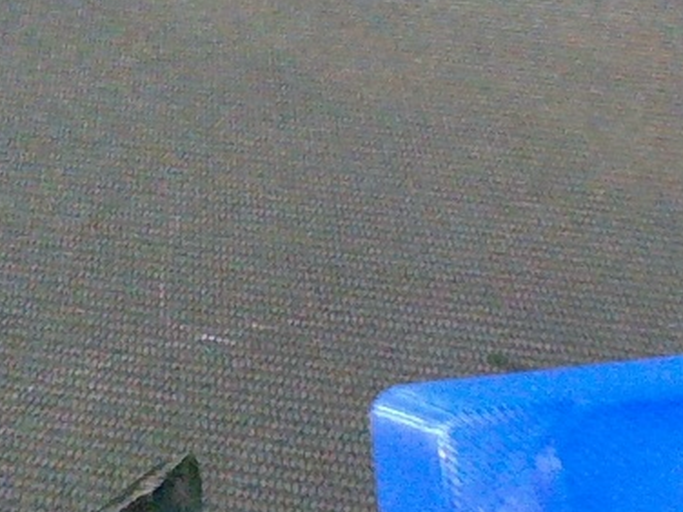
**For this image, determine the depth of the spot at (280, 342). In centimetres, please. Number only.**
16.2

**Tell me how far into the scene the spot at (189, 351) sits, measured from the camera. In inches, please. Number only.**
6.4

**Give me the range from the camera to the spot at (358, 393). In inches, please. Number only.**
6.0

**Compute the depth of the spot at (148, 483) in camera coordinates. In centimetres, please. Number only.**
9.4

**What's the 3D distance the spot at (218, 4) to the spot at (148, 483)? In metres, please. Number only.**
0.190

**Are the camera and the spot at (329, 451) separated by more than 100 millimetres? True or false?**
true

